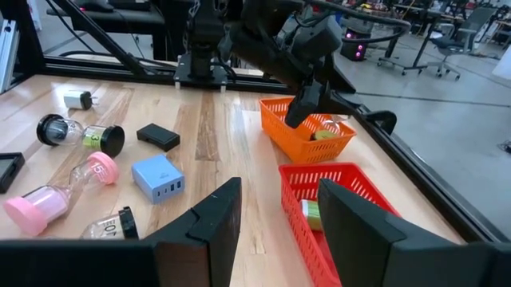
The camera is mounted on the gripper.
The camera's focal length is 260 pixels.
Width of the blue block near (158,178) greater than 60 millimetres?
no
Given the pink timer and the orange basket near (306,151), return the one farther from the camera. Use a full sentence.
Of the pink timer and the orange basket near (306,151), the camera is farther from the orange basket.
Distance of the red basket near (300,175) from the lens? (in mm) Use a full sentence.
The red basket near (300,175) lies at roughly 335 millimetres from the camera.
